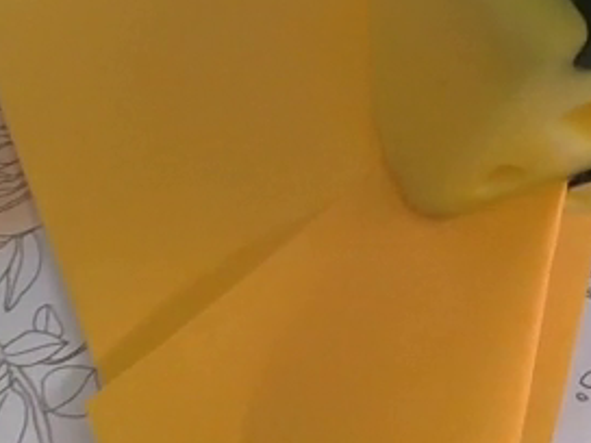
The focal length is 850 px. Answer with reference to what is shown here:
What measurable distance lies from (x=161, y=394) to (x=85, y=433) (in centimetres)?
1.5

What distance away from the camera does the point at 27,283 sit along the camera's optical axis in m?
0.144

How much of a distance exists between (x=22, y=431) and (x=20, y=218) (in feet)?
0.120

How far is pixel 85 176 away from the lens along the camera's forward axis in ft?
0.490

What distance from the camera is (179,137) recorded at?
0.482 ft

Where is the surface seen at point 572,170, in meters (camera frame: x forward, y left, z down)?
(0.079, -0.026, -0.005)

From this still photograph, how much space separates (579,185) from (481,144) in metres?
0.018

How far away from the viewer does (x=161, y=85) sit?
0.151 meters

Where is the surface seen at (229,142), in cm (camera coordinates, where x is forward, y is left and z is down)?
(14.4, 1.1, -1.3)

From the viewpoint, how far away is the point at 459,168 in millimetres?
80

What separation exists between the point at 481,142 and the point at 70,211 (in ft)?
0.305

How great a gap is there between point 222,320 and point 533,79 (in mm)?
78

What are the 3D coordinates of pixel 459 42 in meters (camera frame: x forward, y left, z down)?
(0.068, -0.013, -0.014)

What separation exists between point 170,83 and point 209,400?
5.7cm

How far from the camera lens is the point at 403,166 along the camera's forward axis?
9.4 cm

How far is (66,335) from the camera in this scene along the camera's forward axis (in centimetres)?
14.0

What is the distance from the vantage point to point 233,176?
0.142 metres

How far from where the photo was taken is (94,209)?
0.147m
